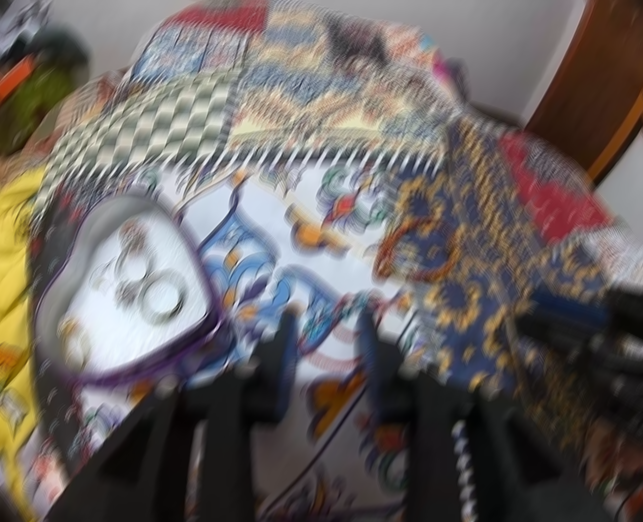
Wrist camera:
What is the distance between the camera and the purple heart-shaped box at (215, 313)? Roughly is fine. About 0.09 metres
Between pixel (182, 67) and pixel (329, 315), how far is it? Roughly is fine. About 0.47 metres
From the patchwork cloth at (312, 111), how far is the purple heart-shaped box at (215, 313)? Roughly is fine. About 0.16 metres
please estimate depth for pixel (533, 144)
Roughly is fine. About 0.22 metres
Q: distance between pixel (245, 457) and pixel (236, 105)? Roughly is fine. About 0.22 metres
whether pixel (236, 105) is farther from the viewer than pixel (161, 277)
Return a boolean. True
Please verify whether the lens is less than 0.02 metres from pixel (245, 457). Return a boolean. False
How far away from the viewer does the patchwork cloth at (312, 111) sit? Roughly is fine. About 0.18 metres
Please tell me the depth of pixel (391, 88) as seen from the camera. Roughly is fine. About 0.42 metres
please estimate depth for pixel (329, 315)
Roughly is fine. About 0.13 metres
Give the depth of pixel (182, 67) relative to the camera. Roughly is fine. About 0.33 metres
